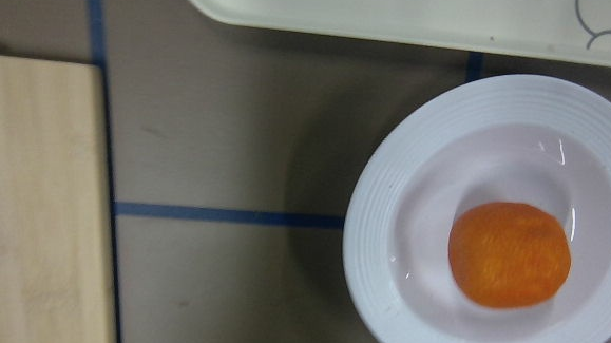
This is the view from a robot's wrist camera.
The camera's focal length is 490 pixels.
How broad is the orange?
7.5 cm or so.
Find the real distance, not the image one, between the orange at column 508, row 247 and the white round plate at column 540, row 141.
About 7.6 cm, straight-line.
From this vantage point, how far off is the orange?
30.2 cm from the camera.
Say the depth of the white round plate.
Depth: 32.0 cm.
